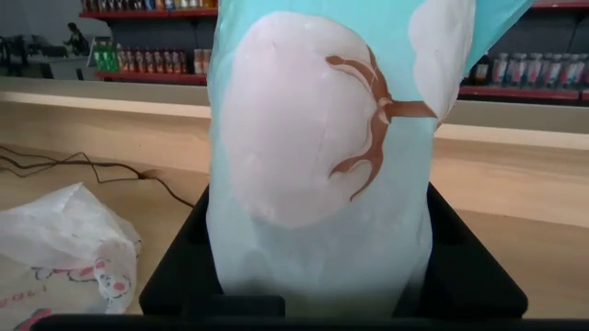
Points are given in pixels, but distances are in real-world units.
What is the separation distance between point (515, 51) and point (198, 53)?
1.840 meters

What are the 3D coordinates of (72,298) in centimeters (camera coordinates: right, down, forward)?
(-23.9, 14.1, 32.5)

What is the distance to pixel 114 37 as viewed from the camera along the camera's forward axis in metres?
2.192

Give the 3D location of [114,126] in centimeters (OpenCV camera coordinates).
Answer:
(-39.1, -8.8, 65.5)

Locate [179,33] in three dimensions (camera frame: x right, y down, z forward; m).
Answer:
(-0.797, -0.919, 2.079)

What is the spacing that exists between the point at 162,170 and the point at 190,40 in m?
1.756

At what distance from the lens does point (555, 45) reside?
155.5 cm

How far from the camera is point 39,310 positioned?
318mm

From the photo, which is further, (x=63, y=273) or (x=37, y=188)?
(x=37, y=188)

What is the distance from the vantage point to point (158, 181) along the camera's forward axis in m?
0.591

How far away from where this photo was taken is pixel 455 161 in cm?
47.6

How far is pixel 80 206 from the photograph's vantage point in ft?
1.343

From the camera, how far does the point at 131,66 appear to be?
6.565 feet

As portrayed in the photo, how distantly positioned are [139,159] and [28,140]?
356 millimetres

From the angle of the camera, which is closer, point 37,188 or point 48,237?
point 48,237

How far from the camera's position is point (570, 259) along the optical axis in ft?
1.310

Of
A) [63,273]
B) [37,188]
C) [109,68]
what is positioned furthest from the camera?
[109,68]

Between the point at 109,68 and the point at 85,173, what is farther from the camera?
the point at 109,68

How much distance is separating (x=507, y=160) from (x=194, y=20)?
2090mm

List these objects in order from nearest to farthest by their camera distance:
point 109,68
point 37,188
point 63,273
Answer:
point 63,273 < point 37,188 < point 109,68

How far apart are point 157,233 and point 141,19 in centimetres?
217.1

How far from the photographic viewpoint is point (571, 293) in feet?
1.156

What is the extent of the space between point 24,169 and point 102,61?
1.605 meters
